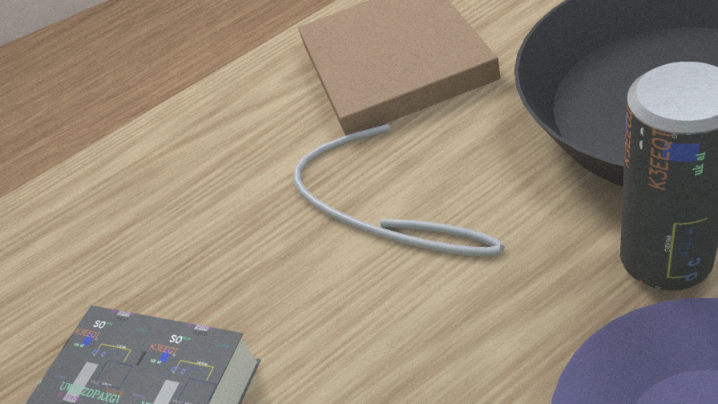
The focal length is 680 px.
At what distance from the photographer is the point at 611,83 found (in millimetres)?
541

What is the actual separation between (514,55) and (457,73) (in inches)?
2.71

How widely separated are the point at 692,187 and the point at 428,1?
377mm

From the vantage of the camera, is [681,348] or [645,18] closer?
[681,348]

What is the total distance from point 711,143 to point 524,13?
35.5cm

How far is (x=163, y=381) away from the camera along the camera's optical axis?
1.357 ft

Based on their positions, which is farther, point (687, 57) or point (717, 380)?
point (687, 57)

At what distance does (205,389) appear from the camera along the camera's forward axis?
40.2cm

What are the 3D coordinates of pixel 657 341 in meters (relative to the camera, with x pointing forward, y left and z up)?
(0.377, -0.165, -0.077)

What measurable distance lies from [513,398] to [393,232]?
14.7cm

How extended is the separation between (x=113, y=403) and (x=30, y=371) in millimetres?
116

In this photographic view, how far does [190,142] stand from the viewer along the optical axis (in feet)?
2.07

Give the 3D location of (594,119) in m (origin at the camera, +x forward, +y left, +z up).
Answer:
(0.519, -0.179, 0.063)

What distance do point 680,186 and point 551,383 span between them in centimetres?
13.1

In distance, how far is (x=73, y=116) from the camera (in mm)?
2543

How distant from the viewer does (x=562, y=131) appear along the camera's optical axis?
0.52 metres

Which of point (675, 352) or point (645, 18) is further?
point (645, 18)

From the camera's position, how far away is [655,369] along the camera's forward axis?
37.2cm

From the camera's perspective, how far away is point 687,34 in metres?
0.56

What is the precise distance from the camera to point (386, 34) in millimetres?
633

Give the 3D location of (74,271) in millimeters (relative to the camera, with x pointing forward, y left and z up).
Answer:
(550, 229, -56)
